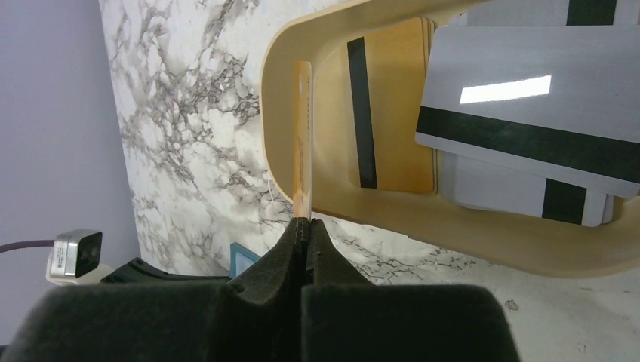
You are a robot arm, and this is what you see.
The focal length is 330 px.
[INFO] camera range to pixel 386,188: 187 mm
[INFO] less depth (pixel 56,245 vs pixel 299,53): Pixel 299,53
[INFO] more distant: pixel 558,313 or pixel 300,50: Pixel 300,50
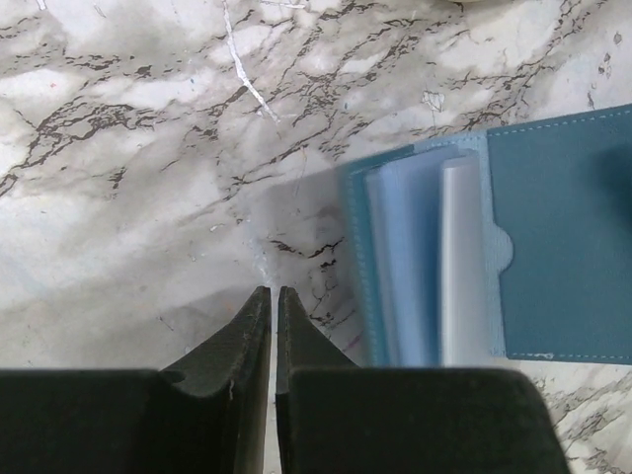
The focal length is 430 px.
[INFO] camera range to pixel 186,177: 148 mm
[INFO] less depth (pixel 369,215 vs pixel 284,124): Pixel 369,215
[INFO] more distant: pixel 251,135 or pixel 512,208: Pixel 512,208
